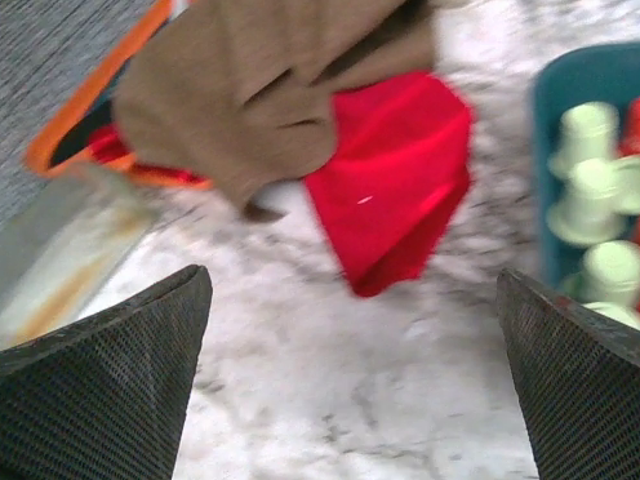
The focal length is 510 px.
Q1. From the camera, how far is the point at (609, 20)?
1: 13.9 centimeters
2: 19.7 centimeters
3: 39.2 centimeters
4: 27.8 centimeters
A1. 3

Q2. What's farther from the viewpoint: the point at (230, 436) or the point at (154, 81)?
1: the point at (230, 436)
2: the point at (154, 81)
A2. 2

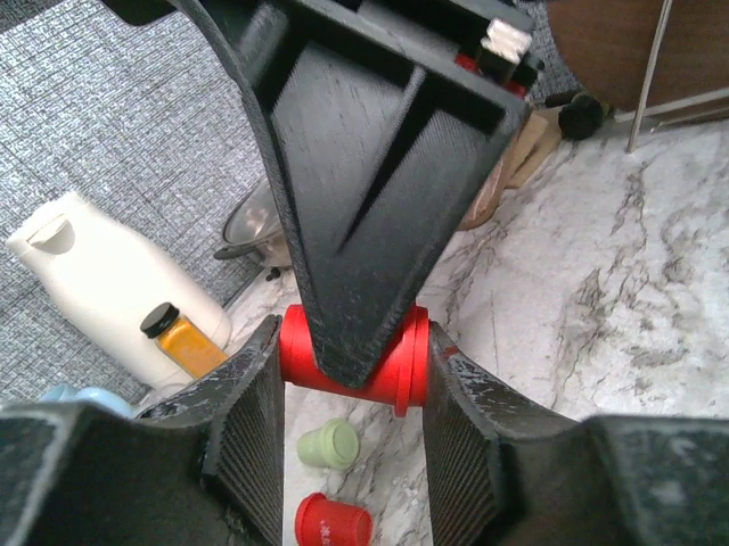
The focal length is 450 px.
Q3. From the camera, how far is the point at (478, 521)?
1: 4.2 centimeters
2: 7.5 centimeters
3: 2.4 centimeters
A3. 2

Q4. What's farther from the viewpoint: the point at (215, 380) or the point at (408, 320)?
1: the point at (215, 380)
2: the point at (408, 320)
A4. 2

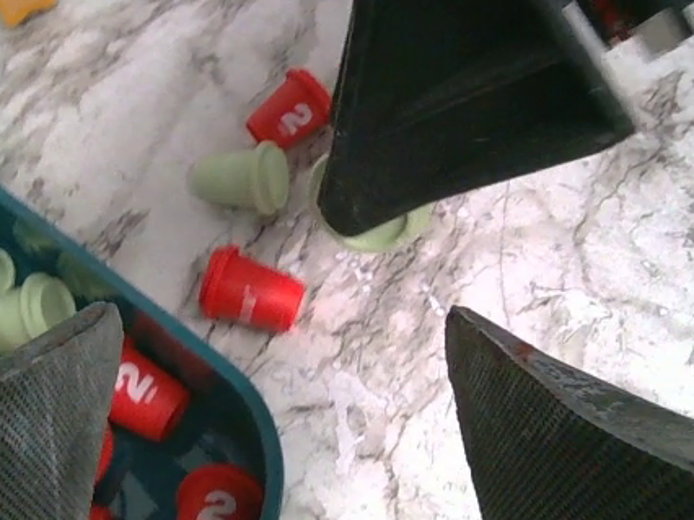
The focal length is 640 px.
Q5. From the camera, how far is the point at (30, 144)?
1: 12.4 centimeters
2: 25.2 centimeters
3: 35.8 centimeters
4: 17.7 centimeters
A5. 3

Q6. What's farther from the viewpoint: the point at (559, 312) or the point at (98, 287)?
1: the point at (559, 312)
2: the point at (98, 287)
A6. 1

